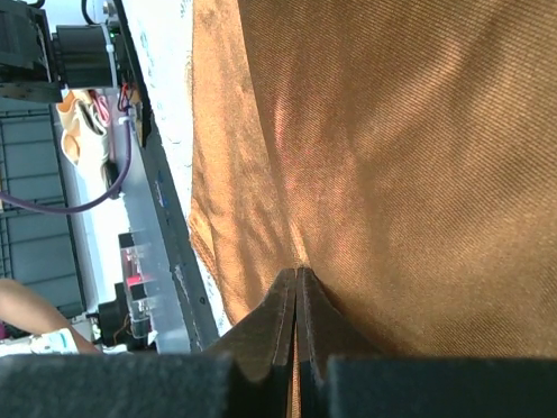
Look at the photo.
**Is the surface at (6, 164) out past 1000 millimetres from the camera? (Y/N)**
Y.

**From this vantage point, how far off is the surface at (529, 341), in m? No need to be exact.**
0.08 metres.

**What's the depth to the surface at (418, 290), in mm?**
100 millimetres.

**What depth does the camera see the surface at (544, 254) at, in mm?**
70 millimetres.

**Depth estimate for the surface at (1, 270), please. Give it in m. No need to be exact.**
2.18 metres.

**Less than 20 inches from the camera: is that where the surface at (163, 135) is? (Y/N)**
Y.

